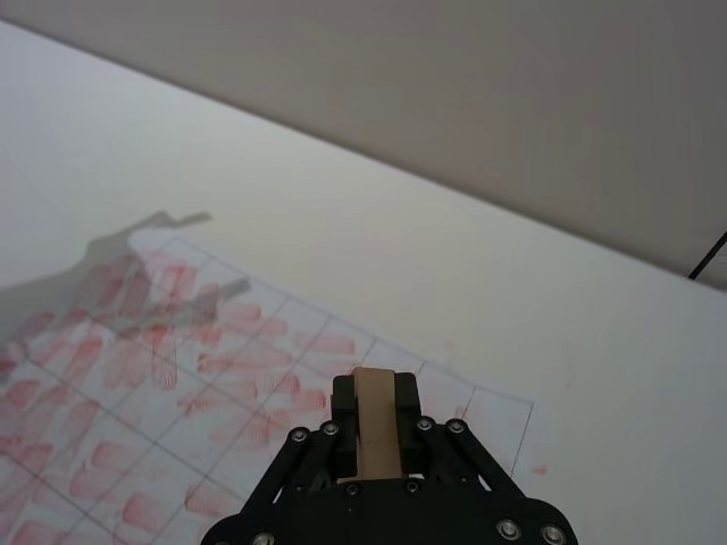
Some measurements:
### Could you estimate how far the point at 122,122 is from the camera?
approximately 40.1cm

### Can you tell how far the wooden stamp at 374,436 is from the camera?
approximately 15.1cm

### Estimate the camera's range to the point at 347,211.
approximately 35.0cm

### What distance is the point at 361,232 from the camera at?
approximately 33.5cm

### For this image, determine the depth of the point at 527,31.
approximately 33.0cm

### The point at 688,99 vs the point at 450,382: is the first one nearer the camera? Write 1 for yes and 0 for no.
0

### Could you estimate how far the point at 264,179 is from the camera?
approximately 36.6cm

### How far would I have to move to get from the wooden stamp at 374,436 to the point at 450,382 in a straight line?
approximately 12.0cm

